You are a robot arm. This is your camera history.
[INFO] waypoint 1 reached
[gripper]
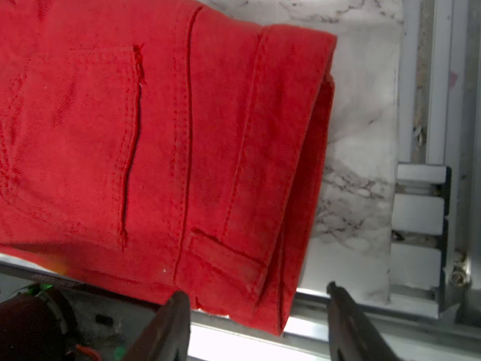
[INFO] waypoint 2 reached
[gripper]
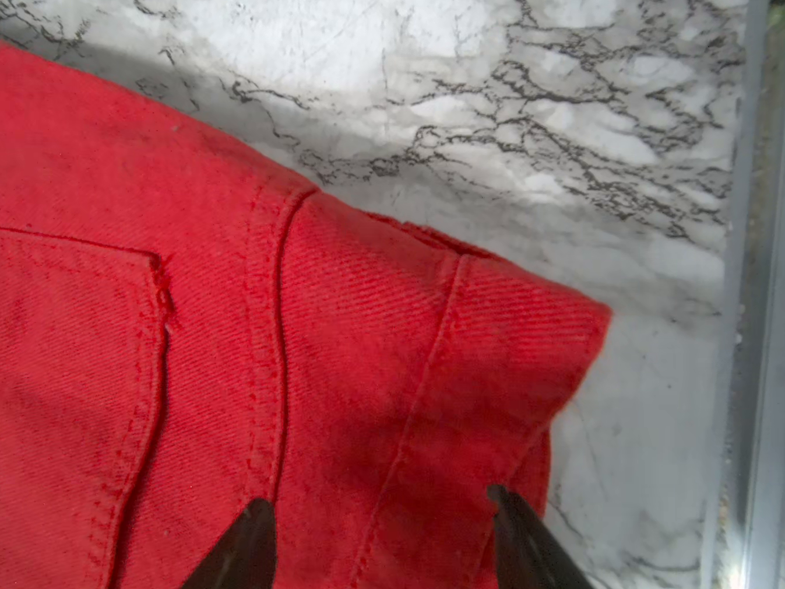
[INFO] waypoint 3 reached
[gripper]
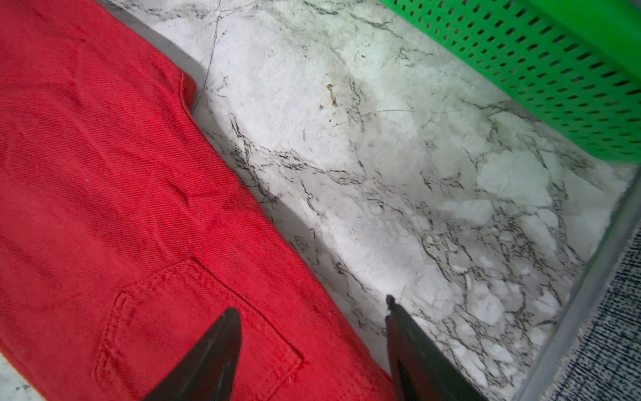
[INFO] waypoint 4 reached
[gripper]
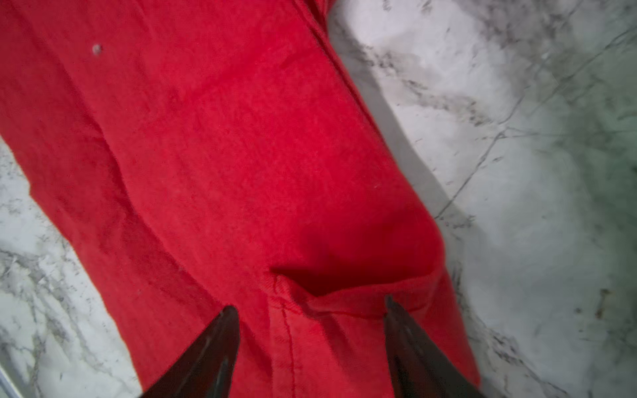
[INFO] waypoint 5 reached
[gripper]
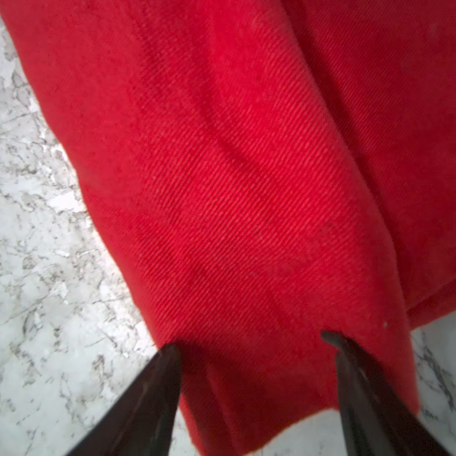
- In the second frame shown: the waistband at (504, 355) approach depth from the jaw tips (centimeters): 1.1
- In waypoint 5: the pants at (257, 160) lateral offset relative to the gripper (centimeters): 0.1 left
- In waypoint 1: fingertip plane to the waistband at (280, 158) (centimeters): 6.0
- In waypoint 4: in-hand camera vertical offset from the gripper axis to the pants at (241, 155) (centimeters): 4.8 up
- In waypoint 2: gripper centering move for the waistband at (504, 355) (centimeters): 2.7 right / 3.9 up
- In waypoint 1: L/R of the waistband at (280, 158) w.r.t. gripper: right
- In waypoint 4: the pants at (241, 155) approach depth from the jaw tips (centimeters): 6.4
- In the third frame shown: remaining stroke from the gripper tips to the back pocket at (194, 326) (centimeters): 5.1
